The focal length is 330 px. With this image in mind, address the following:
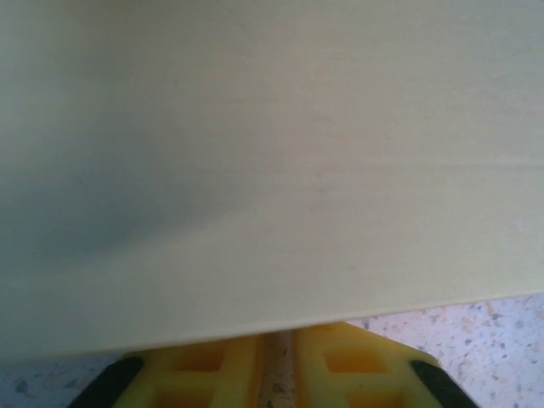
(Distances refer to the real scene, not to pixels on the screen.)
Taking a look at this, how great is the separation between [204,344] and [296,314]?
0.88 inches

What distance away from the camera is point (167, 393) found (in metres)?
0.06

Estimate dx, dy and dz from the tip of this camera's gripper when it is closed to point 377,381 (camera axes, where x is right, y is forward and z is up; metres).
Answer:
(0.017, -0.036, 0.003)

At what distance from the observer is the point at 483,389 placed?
10.6 cm

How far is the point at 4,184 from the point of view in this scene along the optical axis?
0.05m

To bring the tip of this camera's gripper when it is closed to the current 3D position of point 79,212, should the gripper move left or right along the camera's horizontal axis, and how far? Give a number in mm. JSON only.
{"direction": "left", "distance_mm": 34}

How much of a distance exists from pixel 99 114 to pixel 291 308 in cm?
5.1

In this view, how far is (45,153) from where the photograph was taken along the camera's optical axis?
0.06 metres

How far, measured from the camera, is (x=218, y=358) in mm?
68

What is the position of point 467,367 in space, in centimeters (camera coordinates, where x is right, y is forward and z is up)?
(6.4, 10.7, -5.3)

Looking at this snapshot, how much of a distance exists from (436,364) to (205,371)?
4.5 cm

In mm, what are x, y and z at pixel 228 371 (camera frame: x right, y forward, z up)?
(-8, 59, -30)

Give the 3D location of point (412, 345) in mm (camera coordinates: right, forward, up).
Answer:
(45, 104, -45)

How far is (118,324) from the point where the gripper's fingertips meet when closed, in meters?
0.05

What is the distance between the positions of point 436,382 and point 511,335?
8.0 centimetres

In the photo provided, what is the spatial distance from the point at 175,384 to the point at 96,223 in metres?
0.03

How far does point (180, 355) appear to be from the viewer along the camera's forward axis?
68 mm

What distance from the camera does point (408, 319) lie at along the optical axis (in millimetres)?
106

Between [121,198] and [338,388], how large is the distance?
0.05m

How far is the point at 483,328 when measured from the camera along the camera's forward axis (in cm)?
11.1

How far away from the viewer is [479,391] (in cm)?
10.6
